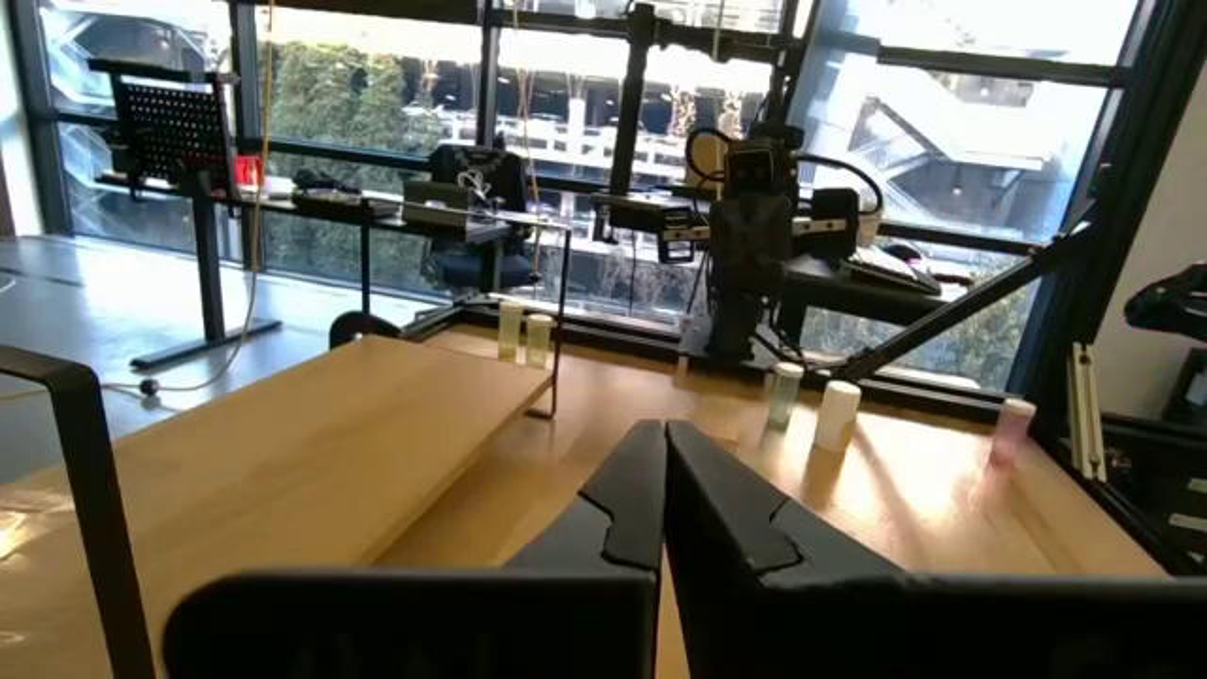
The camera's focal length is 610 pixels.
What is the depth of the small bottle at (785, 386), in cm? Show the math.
True size ≈ 7.2 cm
Endpoints: (781, 427), (789, 362)
Size in pixels = sqrt((789 - 781)^2 + (427 - 362)^2) = 65 px
Depth = focal length * true size / size in pixels = 610 * 7.2 / 65 = 67.6 cm
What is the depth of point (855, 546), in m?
0.062
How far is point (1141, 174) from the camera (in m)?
0.664
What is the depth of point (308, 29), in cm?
341.5
